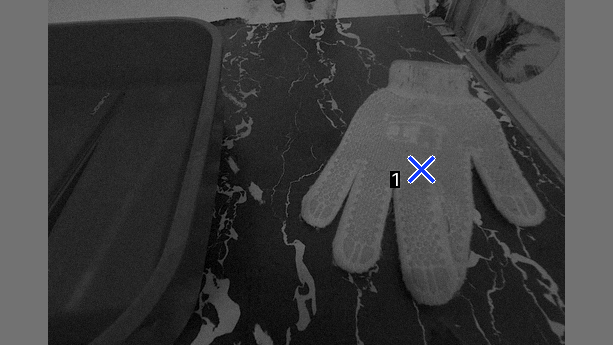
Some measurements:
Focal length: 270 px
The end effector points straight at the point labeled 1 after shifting 9.2 centimetres to the right and 0.2 centimetres up.
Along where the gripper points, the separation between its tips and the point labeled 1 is 12.6 centimetres.
